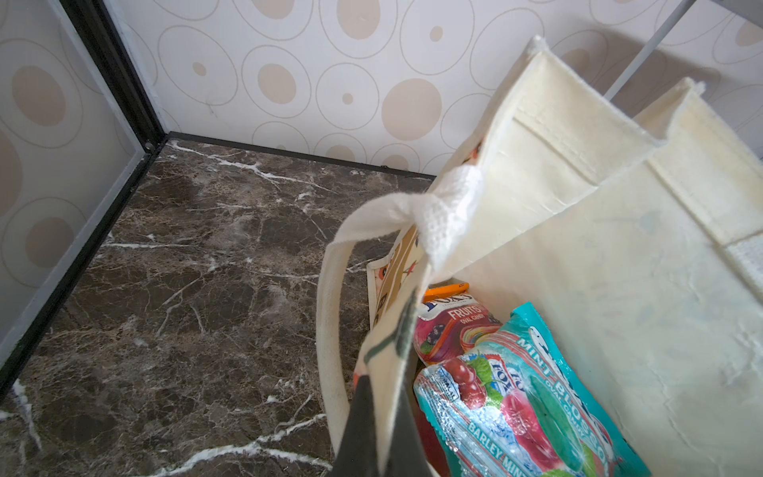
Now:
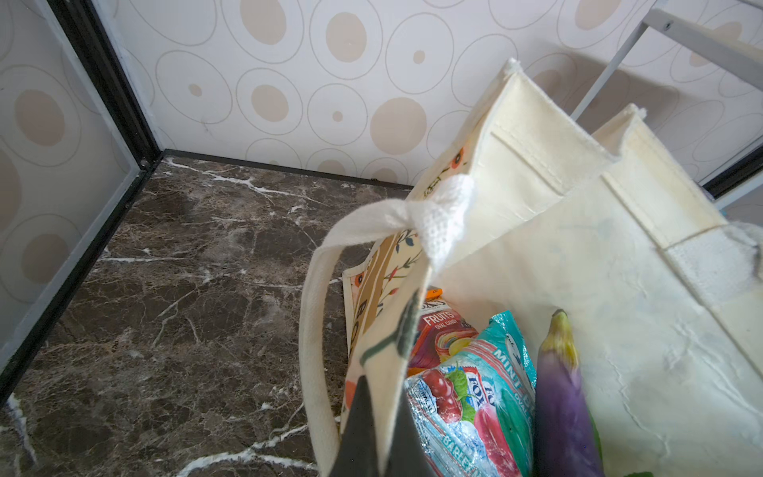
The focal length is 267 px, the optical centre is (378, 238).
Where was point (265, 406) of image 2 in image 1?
[270, 398]
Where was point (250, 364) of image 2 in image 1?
[255, 355]
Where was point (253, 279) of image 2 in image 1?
[259, 268]
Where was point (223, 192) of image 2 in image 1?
[229, 177]
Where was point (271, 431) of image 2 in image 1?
[277, 424]
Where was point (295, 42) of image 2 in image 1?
[304, 16]
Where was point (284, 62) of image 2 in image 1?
[292, 39]
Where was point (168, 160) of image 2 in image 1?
[173, 143]
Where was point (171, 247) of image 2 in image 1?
[175, 234]
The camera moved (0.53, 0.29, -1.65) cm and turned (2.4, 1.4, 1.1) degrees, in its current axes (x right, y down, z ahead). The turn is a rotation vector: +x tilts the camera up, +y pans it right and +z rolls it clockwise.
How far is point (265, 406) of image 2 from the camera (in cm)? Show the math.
Same point in image 1: (270, 398)
Lens distortion: small, but non-square pixels can throw off triangulation
Depth by eye ≈ 28.7 cm
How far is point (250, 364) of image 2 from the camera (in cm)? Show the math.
Same point in image 1: (255, 355)
Lens distortion: small, but non-square pixels can throw off triangulation
Depth by eye ≈ 30.7 cm
